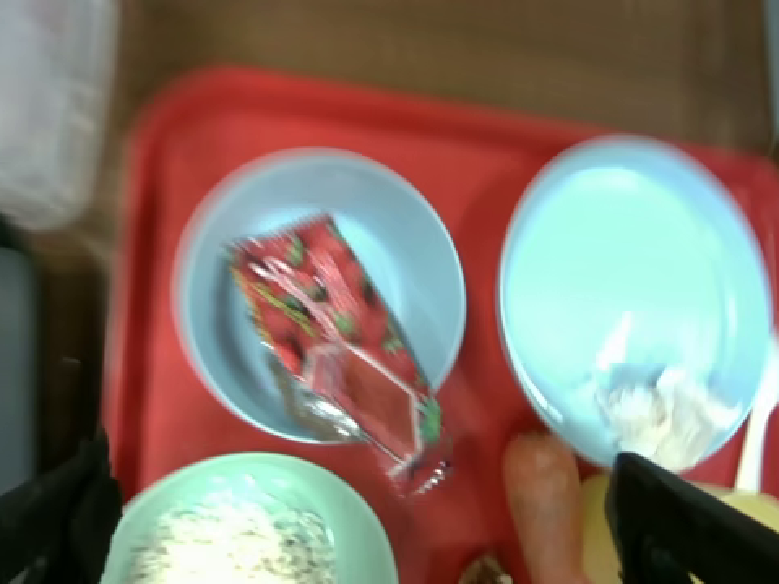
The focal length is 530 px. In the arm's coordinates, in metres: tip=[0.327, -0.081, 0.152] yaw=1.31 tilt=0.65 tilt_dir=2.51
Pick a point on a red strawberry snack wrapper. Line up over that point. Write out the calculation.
Red strawberry snack wrapper: at (323, 322)
Where the gripper would land: (280, 418)
Error right in the image ≈ 0.019 m
Error up in the image ≈ 0.040 m
Image right, in the arm's axes = (cos(yaw), sin(yaw)) = (cos(1.31), sin(1.31)) = (0.258, 0.966)
Image up, in the arm's axes = (-sin(yaw), cos(yaw)) = (-0.966, 0.258)
Move = error right * image right + error up * image up = 0.019 * (0.258, 0.966) + 0.040 * (-0.966, 0.258) = (-0.034, 0.029) m
New position = tip + move = (0.327, -0.081) + (-0.034, 0.029) = (0.293, -0.052) m
Length of the move = sqrt((-0.034)^2 + 0.029^2) = 0.045 m
Lined up to begin with (within 0.02 m)? 0.045 >= 0.02, so no
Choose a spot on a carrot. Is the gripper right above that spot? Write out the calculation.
Carrot: at (541, 469)
Where the gripper would land: (280, 418)
Error right in the image ≈ 0.125 m
Error up in the image ≈ -0.027 m
Image right, in the arm's axes = (cos(yaw), sin(yaw)) = (cos(1.31), sin(1.31)) = (0.258, 0.966)
Image up, in the arm's axes = (-sin(yaw), cos(yaw)) = (-0.966, 0.258)
Move = error right * image right + error up * image up = 0.125 * (0.258, 0.966) + (-0.027) * (-0.966, 0.258) = (0.058, 0.114) m
New position = tip + move = (0.327, -0.081) + (0.058, 0.114) = (0.385, 0.033) m
Length of the move = sqrt(0.058^2 + 0.114^2) = 0.128 m
Lined up (within 0.02 m)? 0.128 >= 0.02, so no
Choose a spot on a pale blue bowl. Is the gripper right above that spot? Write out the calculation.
Pale blue bowl: at (630, 237)
Where the gripper would land: (280, 418)
Error right in the image ≈ 0.209 m
Error up in the image ≈ 0.099 m
Image right, in the arm's axes = (cos(yaw), sin(yaw)) = (cos(1.31), sin(1.31)) = (0.258, 0.966)
Image up, in the arm's axes = (-sin(yaw), cos(yaw)) = (-0.966, 0.258)
Move = error right * image right + error up * image up = 0.209 * (0.258, 0.966) + 0.099 * (-0.966, 0.258) = (-0.042, 0.227) m
New position = tip + move = (0.327, -0.081) + (-0.042, 0.227) = (0.285, 0.146) m
Length of the move = sqrt((-0.042)^2 + 0.227^2) = 0.231 m
Lined up (within 0.02 m)? 0.231 >= 0.02, so no
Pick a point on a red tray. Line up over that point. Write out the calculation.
Red tray: at (234, 114)
Where the gripper would land: (280, 418)
Error right in the image ≈ -0.023 m
Error up in the image ≈ 0.145 m
Image right, in the arm's axes = (cos(yaw), sin(yaw)) = (cos(1.31), sin(1.31)) = (0.258, 0.966)
Image up, in the arm's axes = (-sin(yaw), cos(yaw)) = (-0.966, 0.258)
Move = error right * image right + error up * image up = -0.023 * (0.258, 0.966) + 0.145 * (-0.966, 0.258) = (-0.146, 0.015) m
New position = tip + move = (0.327, -0.081) + (-0.146, 0.015) = (0.181, -0.066) m
Length of the move = sqrt((-0.146)^2 + 0.015^2) = 0.147 m
Lined up to begin with (within 0.02 m)? 0.147 >= 0.02, so no
